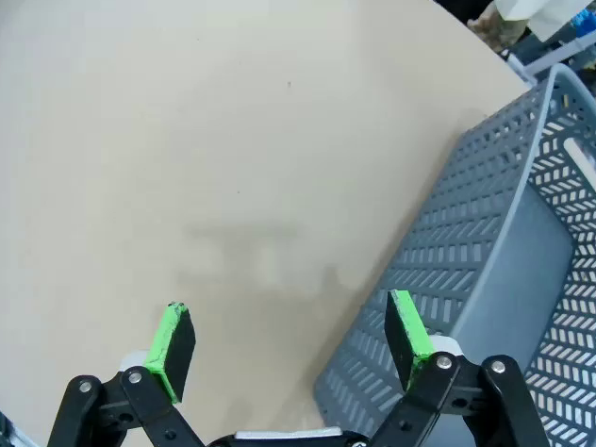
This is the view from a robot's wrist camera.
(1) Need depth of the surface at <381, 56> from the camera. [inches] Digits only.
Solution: 11.1
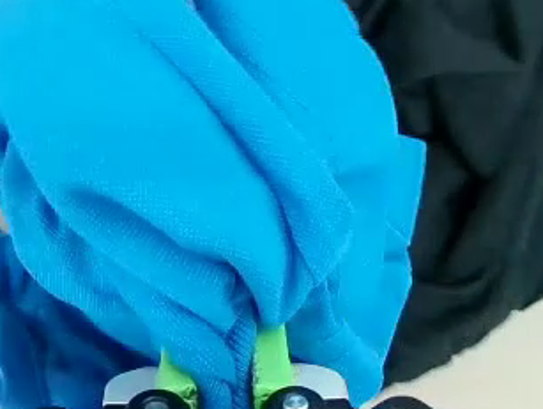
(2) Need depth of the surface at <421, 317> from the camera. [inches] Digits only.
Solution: 11.0
